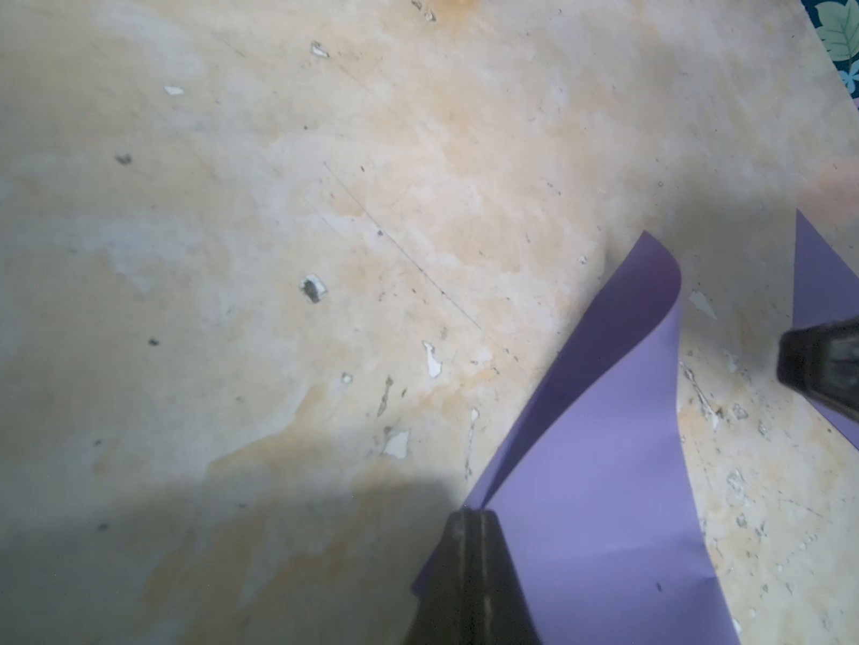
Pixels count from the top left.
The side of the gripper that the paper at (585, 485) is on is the right.
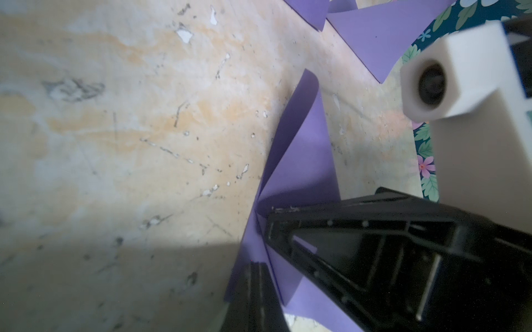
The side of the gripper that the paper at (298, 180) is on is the right.
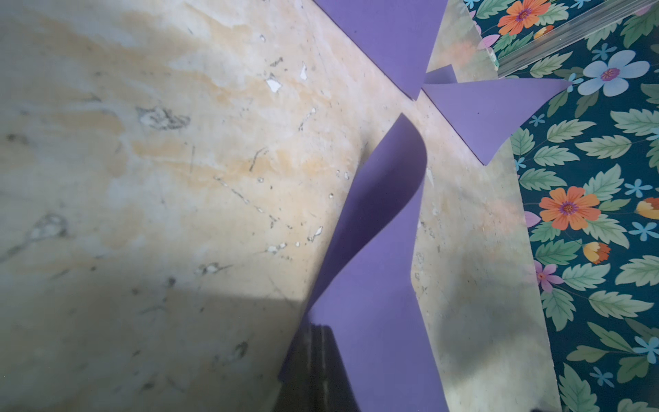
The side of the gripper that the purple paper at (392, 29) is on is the right.
